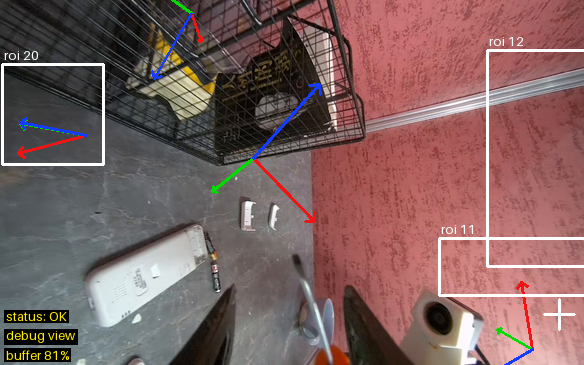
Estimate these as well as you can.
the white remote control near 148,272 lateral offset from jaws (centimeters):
left 16
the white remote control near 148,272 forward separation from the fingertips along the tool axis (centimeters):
10
